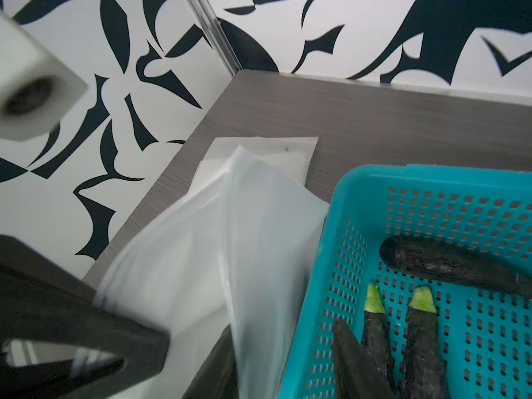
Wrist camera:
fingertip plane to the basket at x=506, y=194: 104 millimeters.
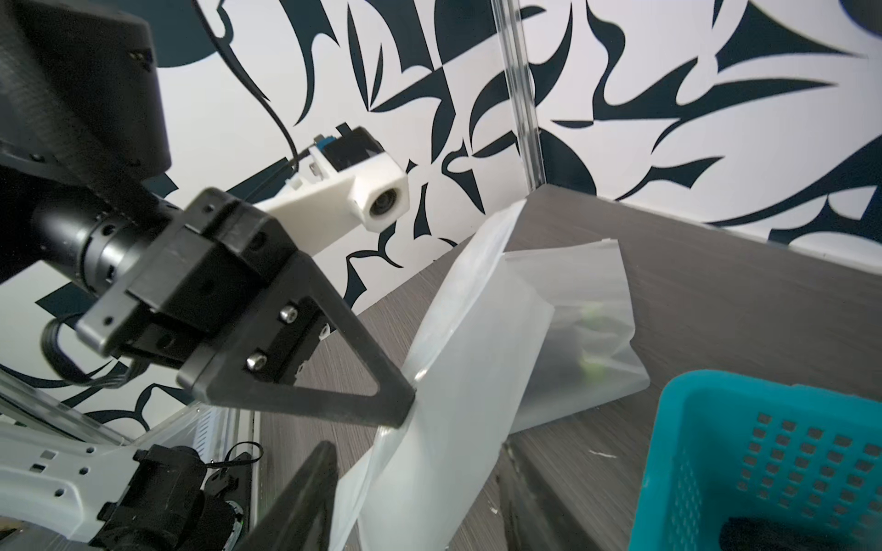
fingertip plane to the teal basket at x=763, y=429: 79 millimeters.
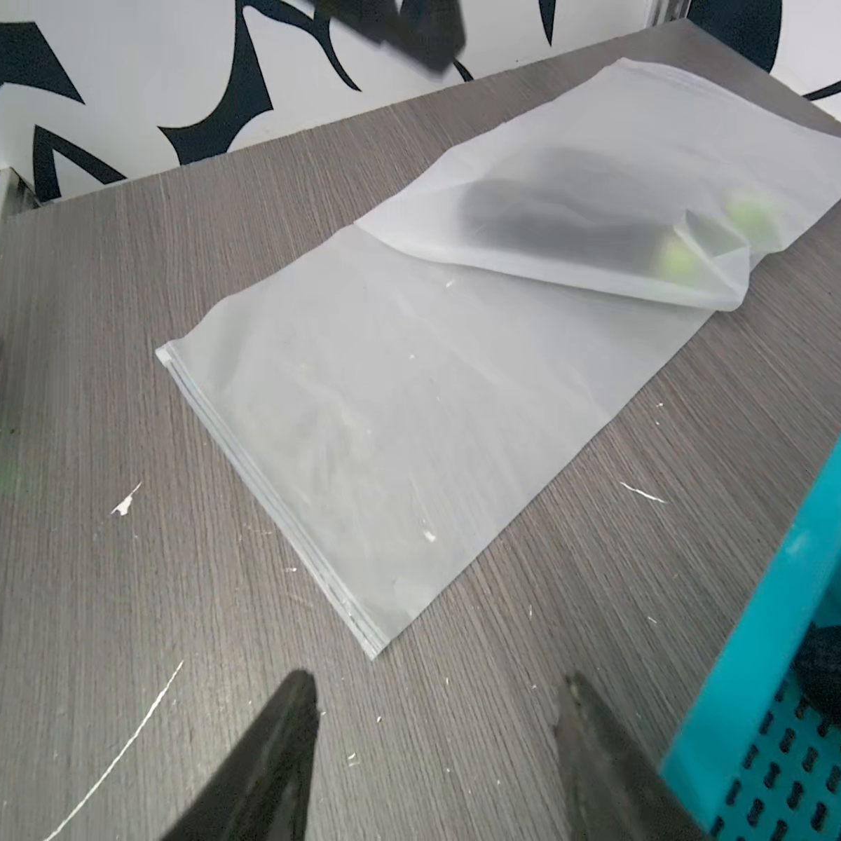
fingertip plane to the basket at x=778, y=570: 37 millimeters.
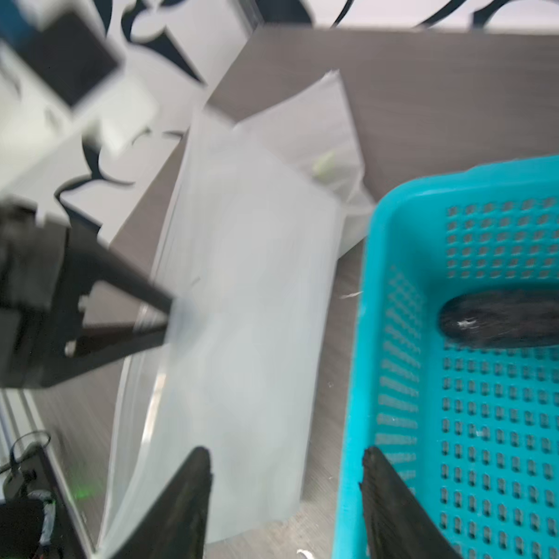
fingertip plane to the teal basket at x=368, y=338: 91 millimeters.
